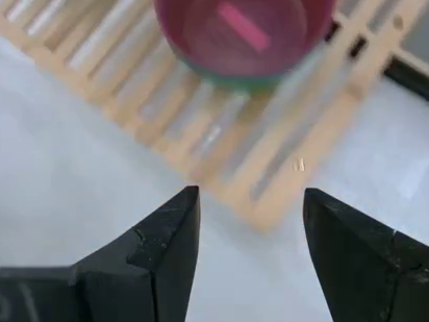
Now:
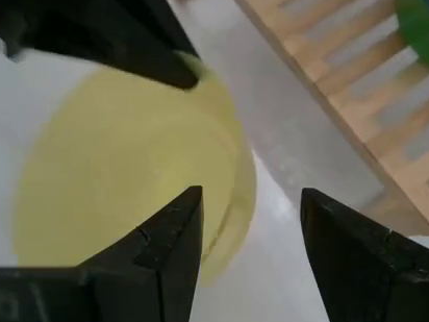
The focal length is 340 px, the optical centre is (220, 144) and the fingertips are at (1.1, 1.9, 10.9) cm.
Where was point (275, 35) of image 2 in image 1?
[93, 104]
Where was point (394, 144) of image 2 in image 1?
[213, 170]
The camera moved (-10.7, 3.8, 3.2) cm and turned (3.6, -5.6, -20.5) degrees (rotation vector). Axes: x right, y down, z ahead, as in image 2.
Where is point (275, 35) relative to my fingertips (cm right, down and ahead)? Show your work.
Same point in image 1: (93, 104)
Lens distortion: small
With the camera's turn undone = (93, 104) rotated by (-3.6, 5.6, 20.5) degrees = (147, 91)
Parallax in x = 147 − 275 = -128 px
Pixels from centre = 147 − 220 = -73 px
Depth = (focal length × move right − pixels from centre × move ahead) ÷ parallax = (340 × (-10.7) − (-73) × 3.2) ÷ (-128) = (-3638 − (-233.6)) ÷ (-128) = -3404.4 ÷ (-128) = 26.6 cm
Right of the camera = (x − centre x) × depth ÷ focal length = (275 − 220) × 26.6 ÷ 340 = 4.3 cm
Down from the camera = (y − centre y) × depth ÷ focal length = (35 − 144) × 26.6 ÷ 340 = -8.5 cm
Offset = (right, down, depth) − fingertips = (4.3, -8.5, 26.6) − (1.1, 1.9, 10.9) = (3.2, -10.4, 15.7) cm
Would the fingertips close on that exact spot? no
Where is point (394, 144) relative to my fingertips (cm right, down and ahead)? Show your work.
Same point in image 1: (213, 170)
Lens distortion: small
With the camera's turn undone = (213, 170) rotated by (-3.6, 5.6, 20.5) degrees = (233, 193)
Parallax in x = 233 − 394 = -161 px
Pixels from centre = 233 − 220 = 13 px
Depth = (focal length × move right − pixels from centre × move ahead) ÷ parallax = (340 × (-10.7) − 13 × 3.2) ÷ (-161) = (-3638 − 41.6) ÷ (-161) = -3679.6 ÷ (-161) = 22.9 cm
Right of the camera = (x − centre x) × depth ÷ focal length = (394 − 220) × 22.9 ÷ 340 = 11.7 cm
Down from the camera = (y − centre y) × depth ÷ focal length = (144 − 144) × 22.9 ÷ 340 = 0.0 cm
Offset = (right, down, depth) − fingertips = (11.7, 0.0, 22.9) − (1.1, 1.9, 10.9) = (10.6, -1.9, 12.0) cm
Would the fingertips close on that exact spot? no
